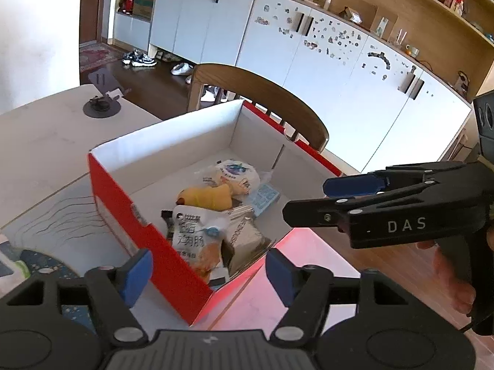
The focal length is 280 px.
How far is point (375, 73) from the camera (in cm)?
138.9
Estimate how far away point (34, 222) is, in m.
0.329
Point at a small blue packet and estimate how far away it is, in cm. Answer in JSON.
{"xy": [265, 194], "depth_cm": 41.4}
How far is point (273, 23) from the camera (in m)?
1.629
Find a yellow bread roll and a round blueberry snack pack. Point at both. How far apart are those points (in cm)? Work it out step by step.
Yellow bread roll: pixel (207, 196), depth ≈ 36.9 cm
Round blueberry snack pack: pixel (236, 172), depth ≈ 40.3 cm
Difference in the image plane ≈ 5.5 cm
Depth difference = 40.3 − 36.9 = 3.4 cm
Straight-line distance = √(difference in the image plane² + depth difference²) = √(5.5² + 3.4²) = 6.5 cm
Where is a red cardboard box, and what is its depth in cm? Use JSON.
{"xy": [117, 196], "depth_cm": 27.7}
